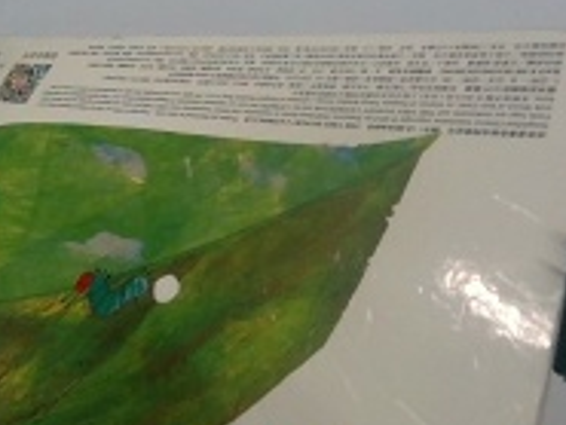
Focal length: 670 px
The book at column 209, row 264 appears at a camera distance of 5 inches.
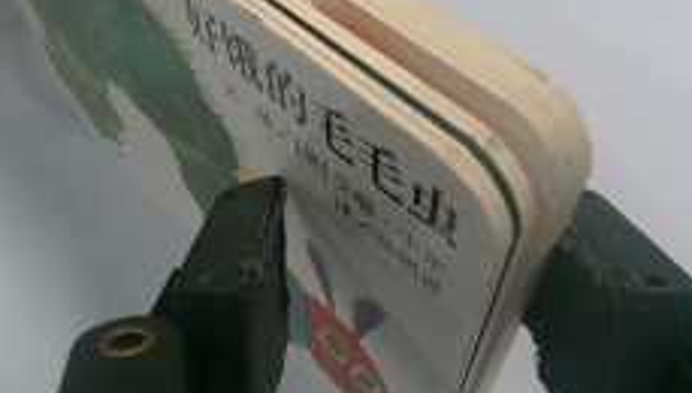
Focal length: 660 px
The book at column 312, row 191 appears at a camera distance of 4 inches.
